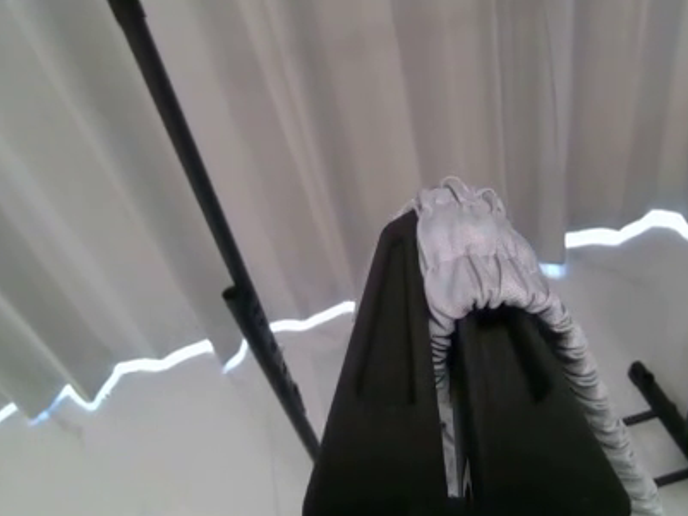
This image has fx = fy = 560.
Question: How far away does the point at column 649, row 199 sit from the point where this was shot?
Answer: 154.3 cm

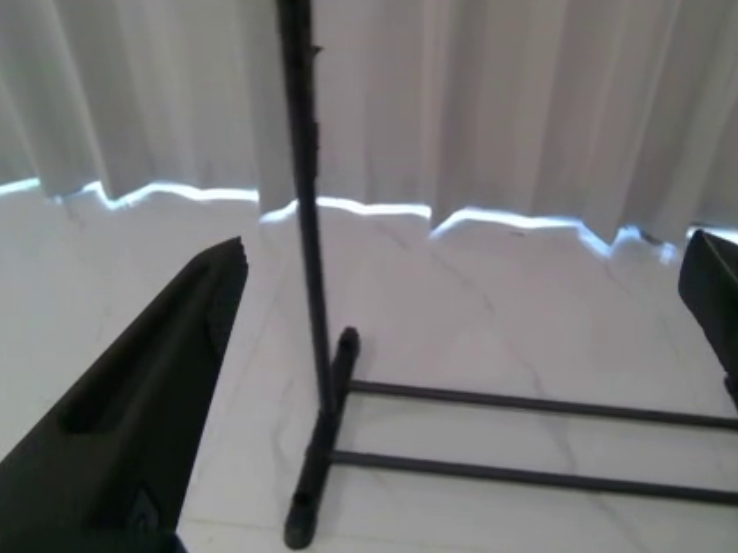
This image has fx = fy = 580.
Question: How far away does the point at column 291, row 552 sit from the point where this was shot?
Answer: 78.0 cm

